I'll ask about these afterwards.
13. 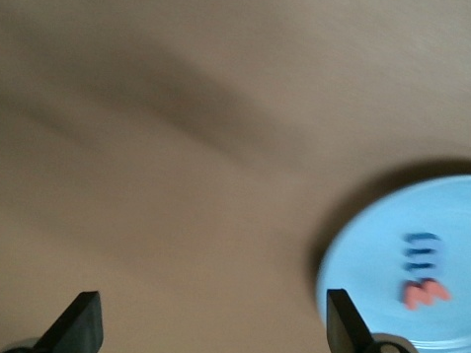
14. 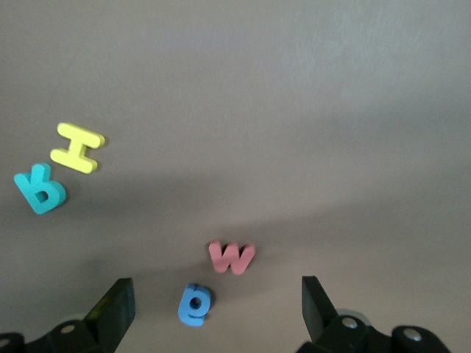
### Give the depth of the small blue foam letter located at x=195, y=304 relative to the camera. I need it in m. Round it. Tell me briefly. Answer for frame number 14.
Its depth is about 0.23 metres.

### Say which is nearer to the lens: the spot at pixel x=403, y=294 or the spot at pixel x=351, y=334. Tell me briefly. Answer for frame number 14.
That's the spot at pixel x=351, y=334.

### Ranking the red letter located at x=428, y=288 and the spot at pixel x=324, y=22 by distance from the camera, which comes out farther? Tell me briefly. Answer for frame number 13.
the red letter located at x=428, y=288

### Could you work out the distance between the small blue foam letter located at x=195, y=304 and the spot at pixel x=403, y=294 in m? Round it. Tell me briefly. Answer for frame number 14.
Roughly 0.17 metres in a straight line.

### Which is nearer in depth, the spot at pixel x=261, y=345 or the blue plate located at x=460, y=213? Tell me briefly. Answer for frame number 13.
The blue plate located at x=460, y=213 is in front.

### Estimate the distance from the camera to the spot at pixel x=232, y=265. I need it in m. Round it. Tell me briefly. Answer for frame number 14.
Depth: 0.22 metres.

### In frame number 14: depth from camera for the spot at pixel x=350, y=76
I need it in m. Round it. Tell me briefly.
Depth: 0.20 metres.

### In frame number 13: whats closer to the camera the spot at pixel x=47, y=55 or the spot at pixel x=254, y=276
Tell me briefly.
Looks like the spot at pixel x=47, y=55.

